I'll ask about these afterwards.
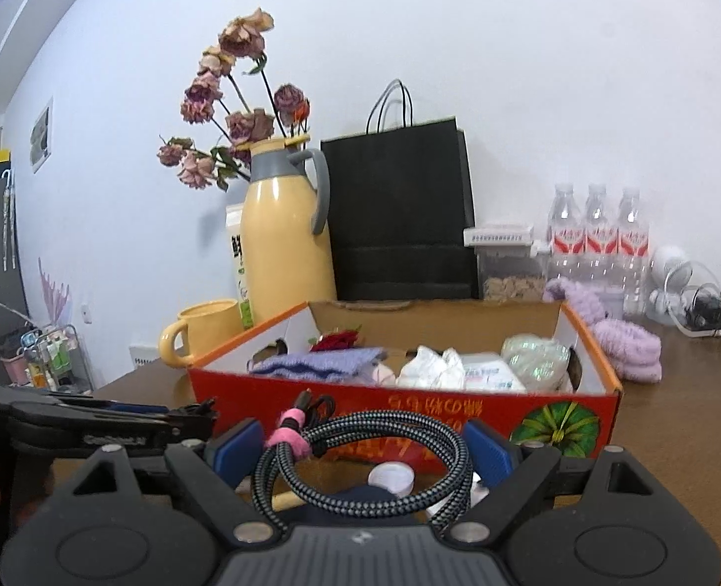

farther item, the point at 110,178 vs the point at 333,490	point at 110,178
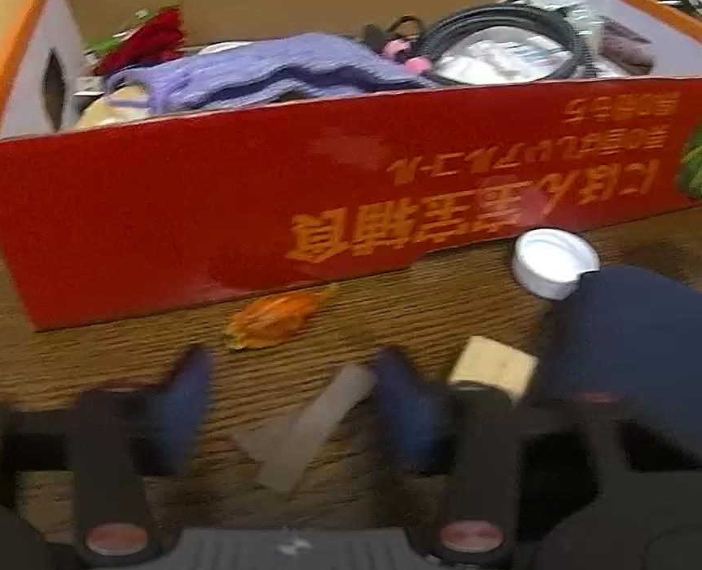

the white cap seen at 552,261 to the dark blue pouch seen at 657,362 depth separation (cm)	6.2
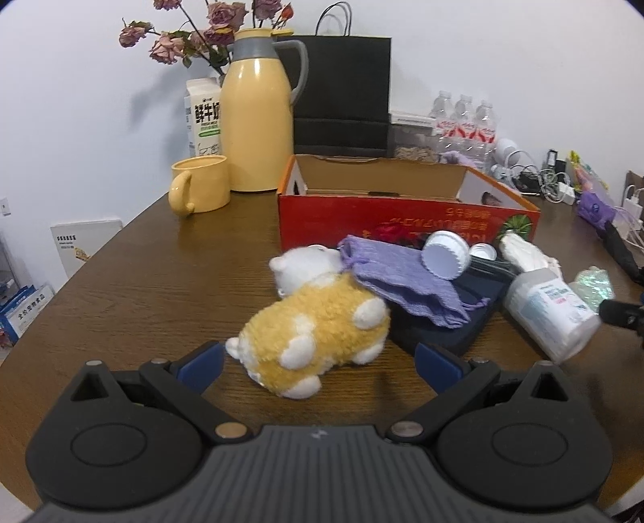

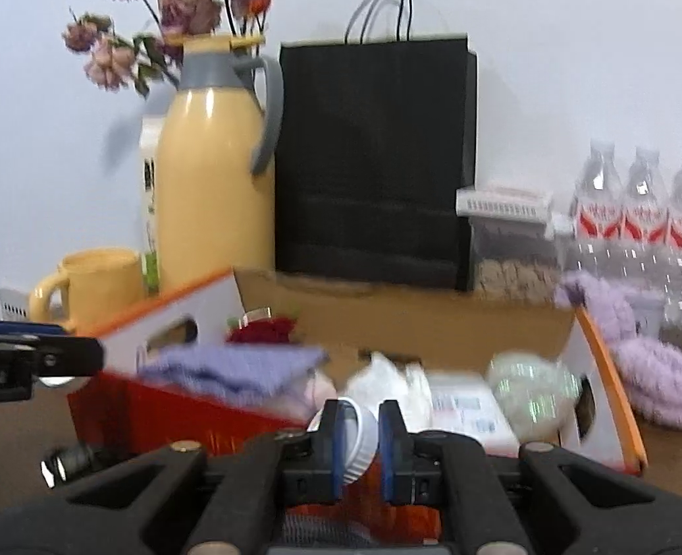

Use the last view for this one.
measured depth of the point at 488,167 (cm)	63.2
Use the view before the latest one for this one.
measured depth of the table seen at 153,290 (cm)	28.0
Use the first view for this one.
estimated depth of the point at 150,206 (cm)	101.4
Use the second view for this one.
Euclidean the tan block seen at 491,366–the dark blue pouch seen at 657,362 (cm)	4.7
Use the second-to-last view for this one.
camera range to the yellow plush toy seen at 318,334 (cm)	17.4
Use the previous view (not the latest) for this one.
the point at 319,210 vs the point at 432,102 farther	point at 432,102
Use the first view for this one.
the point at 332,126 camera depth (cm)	72.3
